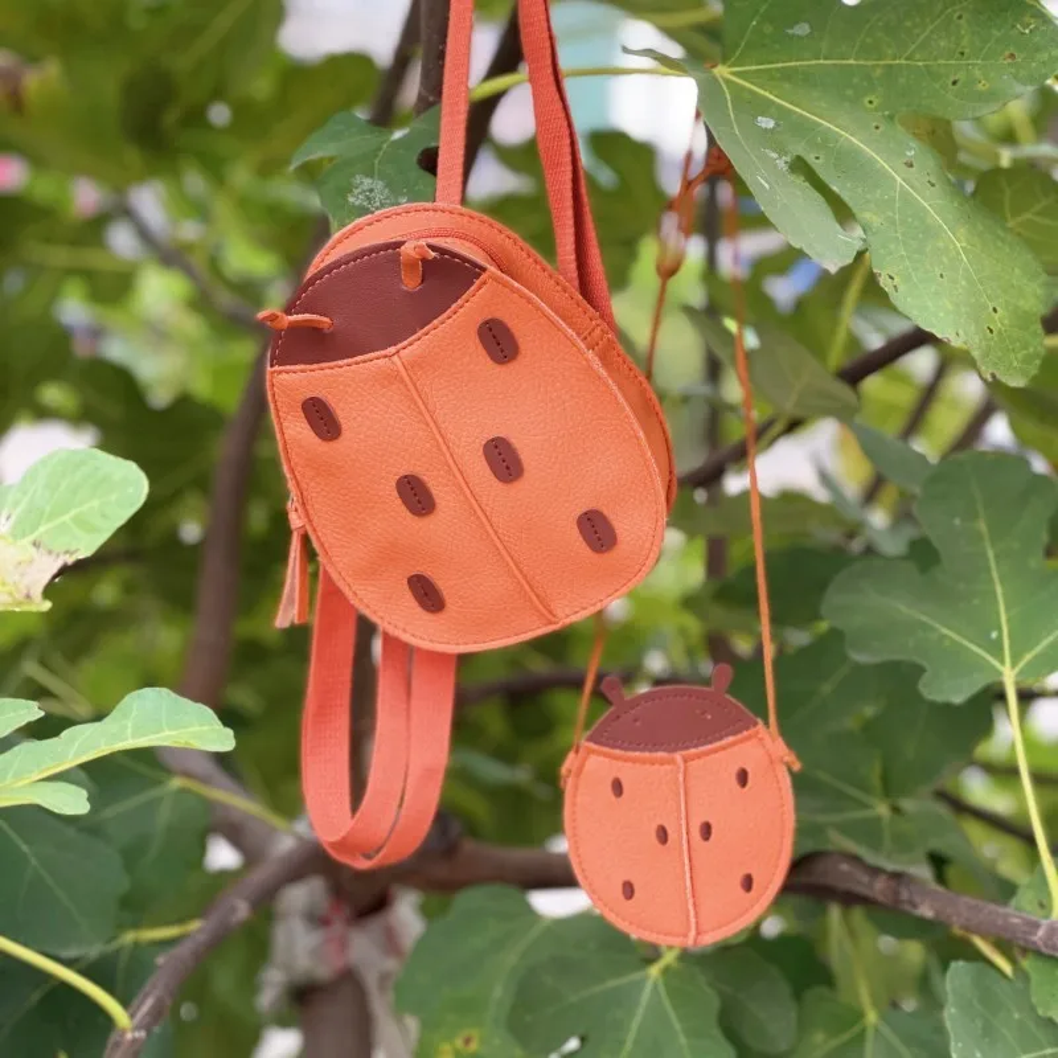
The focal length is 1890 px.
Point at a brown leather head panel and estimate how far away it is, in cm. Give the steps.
Pixel: (370, 303)
Endpoints: (273, 343), (479, 263)
Apparent span = sqrt((479 - 273)**2 + (343 - 263)**2) = 221 px
Real span ~ 10.5 cm
Depth = focal length * real span / apparent span = 1890 * 10.5 / 221 = 89.8 cm
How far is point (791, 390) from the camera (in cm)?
119.4
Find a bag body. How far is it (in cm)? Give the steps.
Pixel: (466, 435)
Endpoints: (351, 229), (569, 622)
Apparent span = sqrt((569 - 351)**2 + (622 - 229)**2) = 449 px
Real span ~ 21.8 cm
Depth = focal length * real span / apparent span = 1890 * 21.8 / 449 = 91.8 cm
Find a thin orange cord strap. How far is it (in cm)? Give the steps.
Pixel: (749, 455)
Endpoints: (717, 148), (791, 767)
Apparent span = sqrt((791 - 717)**2 + (767 - 148)**2) = 623 px
Real span ~ 33.6 cm
Depth = focal length * real span / apparent span = 1890 * 33.6 / 623 = 101.9 cm
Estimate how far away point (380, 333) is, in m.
0.899
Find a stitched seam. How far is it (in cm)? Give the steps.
Pixel: (470, 493)
Endpoints: (396, 359), (552, 620)
Apparent span = sqrt((552 - 396)**2 + (620 - 359)**2) = 304 px
Real span ~ 15.2 cm
Depth = focal length * real span / apparent span = 1890 * 15.2 / 304 = 94.5 cm
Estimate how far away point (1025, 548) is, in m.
1.133
